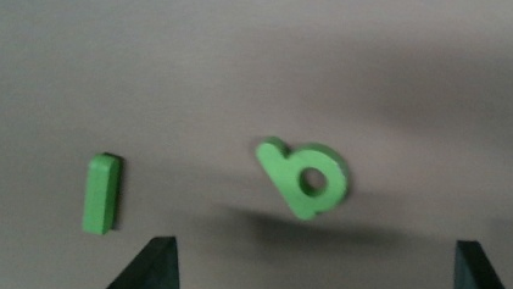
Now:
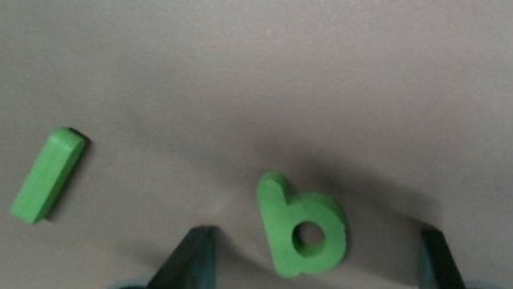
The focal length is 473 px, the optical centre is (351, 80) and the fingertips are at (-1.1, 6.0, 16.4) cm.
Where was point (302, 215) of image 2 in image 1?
[300, 164]
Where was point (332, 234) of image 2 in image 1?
[330, 172]
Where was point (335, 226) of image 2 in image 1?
[330, 165]
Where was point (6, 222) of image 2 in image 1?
[85, 239]
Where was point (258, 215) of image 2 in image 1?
[266, 174]
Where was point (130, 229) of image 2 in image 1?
[178, 216]
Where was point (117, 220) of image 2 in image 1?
[165, 212]
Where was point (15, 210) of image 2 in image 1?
[86, 227]
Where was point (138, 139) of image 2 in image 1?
[157, 145]
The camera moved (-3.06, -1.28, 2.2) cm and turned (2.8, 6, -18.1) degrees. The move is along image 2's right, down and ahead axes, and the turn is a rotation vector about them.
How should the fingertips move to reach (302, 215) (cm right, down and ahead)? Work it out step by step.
In image 1: (300, 164)
Lens distortion: small
With the camera's turn undone = (300, 164) rotated by (-2.8, -6, 18.1) degrees = (221, 161)
Shift in x = 221 - 302 = -81 px
Pixels from centre = 221 - 351 = -130 px
Depth = (focal length · move right - pixels from centre · move ahead) / shift = (473 · (-3.06) - (-130) · 2.2) / (-81) = (-1447.38 - (-286)) / (-81) = -1161.38 / (-81) = 14.3 cm
Right of the camera = (x - centre x) · depth / focal length = (302 - 351) · 14.3 / 473 = -1.5 cm
Down from the camera = (y - centre y) · depth / focal length = (215 - 80) · 14.3 / 473 = 4.1 cm
Offset = (right, down, depth) - fingertips = (-1.5, 4.1, 14.3) - (-1.1, 6.0, 16.4) = (-0.4, -1.9, -2.1) cm
Between the fingers? no
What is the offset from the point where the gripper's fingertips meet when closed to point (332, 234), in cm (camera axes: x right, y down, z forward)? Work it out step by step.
In image 1: (330, 172)
Lens distortion: small
With the camera's turn undone = (330, 172) rotated by (-2.8, -6, 18.1) degrees = (248, 178)
Shift in x = 248 - 332 = -84 px
Pixels from centre = 248 - 351 = -103 px
Depth = (focal length · move right - pixels from centre · move ahead) / shift = (473 · (-3.06) - (-103) · 2.2) / (-84) = (-1447.38 - (-226.6)) / (-84) = -1220.78 / (-84) = 14.5 cm
Right of the camera = (x - centre x) · depth / focal length = (332 - 351) · 14.5 / 473 = -0.6 cm
Down from the camera = (y - centre y) · depth / focal length = (234 - 80) · 14.5 / 473 = 4.7 cm
Offset = (right, down, depth) - fingertips = (-0.6, 4.7, 14.5) - (-1.1, 6.0, 16.4) = (0.5, -1.3, -1.9) cm
Between the fingers? maybe
